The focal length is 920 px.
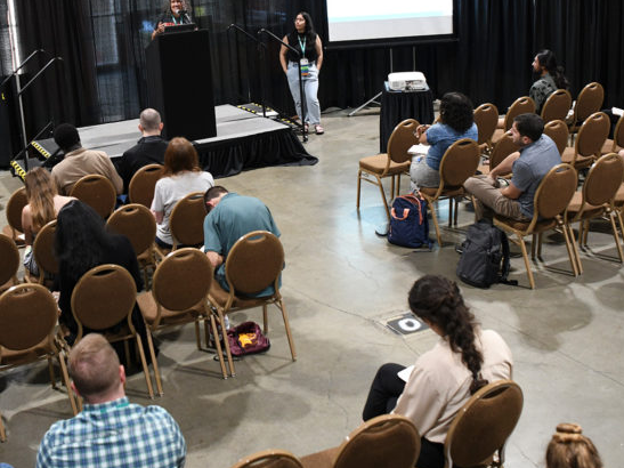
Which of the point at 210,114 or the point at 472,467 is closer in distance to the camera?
the point at 472,467

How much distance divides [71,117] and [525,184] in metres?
6.71

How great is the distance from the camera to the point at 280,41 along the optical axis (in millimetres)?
11743

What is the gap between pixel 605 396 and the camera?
5.17 meters

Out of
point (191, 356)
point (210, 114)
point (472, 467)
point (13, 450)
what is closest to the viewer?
point (472, 467)

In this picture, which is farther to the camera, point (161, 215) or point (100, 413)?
point (161, 215)

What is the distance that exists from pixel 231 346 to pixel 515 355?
1792 mm

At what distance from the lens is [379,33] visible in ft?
40.2

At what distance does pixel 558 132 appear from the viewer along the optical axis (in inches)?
323

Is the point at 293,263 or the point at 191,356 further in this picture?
the point at 293,263

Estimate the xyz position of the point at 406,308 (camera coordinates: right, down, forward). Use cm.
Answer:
(66, 52, 641)

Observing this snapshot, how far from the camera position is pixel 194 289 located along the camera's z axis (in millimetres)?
5412

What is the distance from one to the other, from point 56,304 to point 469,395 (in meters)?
2.45

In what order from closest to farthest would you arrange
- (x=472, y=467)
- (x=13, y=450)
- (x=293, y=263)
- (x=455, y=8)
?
(x=472, y=467), (x=13, y=450), (x=293, y=263), (x=455, y=8)

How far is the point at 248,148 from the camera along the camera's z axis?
10.3m

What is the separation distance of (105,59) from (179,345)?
644cm

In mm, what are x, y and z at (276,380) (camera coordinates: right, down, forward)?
(-215, 890, 5548)

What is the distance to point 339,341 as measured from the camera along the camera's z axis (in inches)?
236

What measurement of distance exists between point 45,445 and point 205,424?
1.92 metres

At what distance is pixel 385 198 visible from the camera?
8.16 meters

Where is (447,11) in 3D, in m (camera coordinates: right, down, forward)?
(1.80, -2.94, 12.22)

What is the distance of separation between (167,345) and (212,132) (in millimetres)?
4391

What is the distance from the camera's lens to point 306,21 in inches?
458
